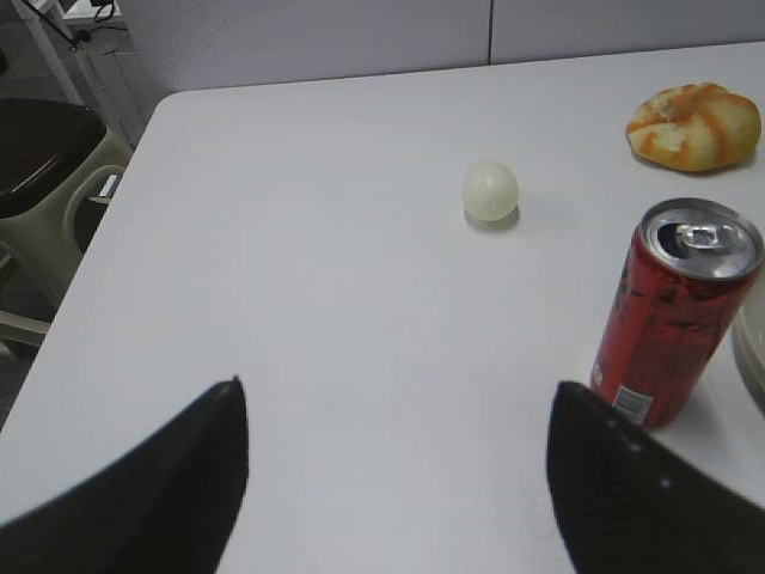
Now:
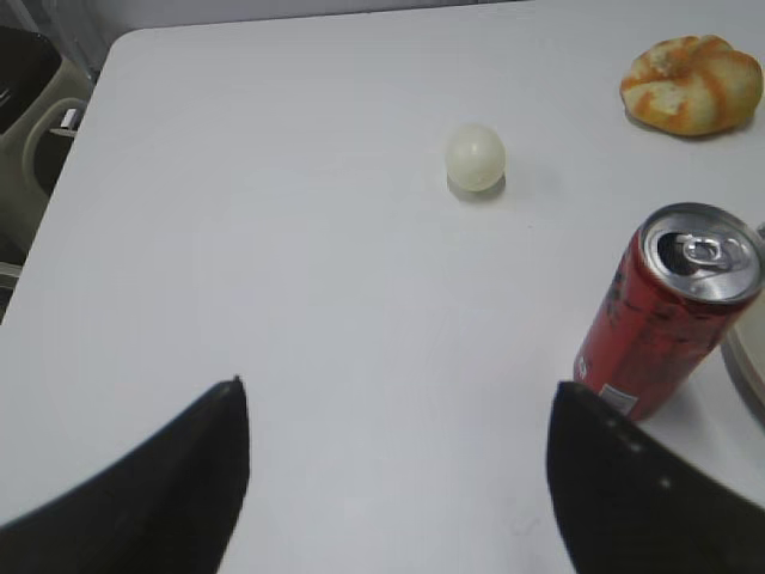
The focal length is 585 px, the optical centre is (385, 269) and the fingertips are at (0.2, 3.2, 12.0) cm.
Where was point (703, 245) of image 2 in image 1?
[700, 233]
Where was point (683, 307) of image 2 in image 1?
[684, 287]
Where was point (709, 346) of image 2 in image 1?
[716, 332]
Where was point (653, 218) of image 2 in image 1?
[652, 212]
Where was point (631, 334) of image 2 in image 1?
[639, 324]
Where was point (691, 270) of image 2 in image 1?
[690, 254]
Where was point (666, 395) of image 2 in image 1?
[681, 397]
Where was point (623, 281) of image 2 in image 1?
[629, 274]
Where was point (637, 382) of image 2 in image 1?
[650, 378]
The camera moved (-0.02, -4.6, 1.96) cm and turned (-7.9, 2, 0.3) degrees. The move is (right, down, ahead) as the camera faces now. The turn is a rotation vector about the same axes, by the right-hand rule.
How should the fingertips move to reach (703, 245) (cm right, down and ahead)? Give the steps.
In image 1: (700, 233)
Lens distortion: small
Without the rotation = (700, 233) rotated by (7.9, -2, -0.3) degrees = (679, 151)
Shift in y = 151 - 245 = -94 px
Pixels from centre = 151 - 269 = -118 px
Depth = (focal length × move down - pixels from centre × move ahead) / shift = (585 × (-4.6) - (-118) × 1.96) / (-94) = (-2691 - (-231.28)) / (-94) = -2459.72 / (-94) = 26.2 cm
Right of the camera ≈ 14.1 cm
Down from the camera ≈ -1.0 cm
From the fingertips = (right, down, depth) - fingertips = (14.1, -1.0, 26.2) - (0.2, 3.2, 12.0) = (13.9, -4.2, 14.2) cm
Between the fingers? no
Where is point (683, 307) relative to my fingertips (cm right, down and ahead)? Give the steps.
In image 1: (684, 287)
Lens distortion: small
Without the rotation = (684, 287) rotated by (7.9, -2, -0.3) degrees = (660, 205)
Shift in y = 205 - 307 = -102 px
Pixels from centre = 205 - 269 = -64 px
Depth = (focal length × move down - pixels from centre × move ahead) / shift = (585 × (-4.6) - (-64) × 1.96) / (-102) = (-2691 - (-125.44)) / (-102) = -2565.56 / (-102) = 25.2 cm
Right of the camera ≈ 12.7 cm
Down from the camera ≈ 1.6 cm
From the fingertips = (right, down, depth) - fingertips = (12.7, 1.6, 25.2) - (0.2, 3.2, 12.0) = (12.5, -1.6, 13.2) cm
Between the fingers? no
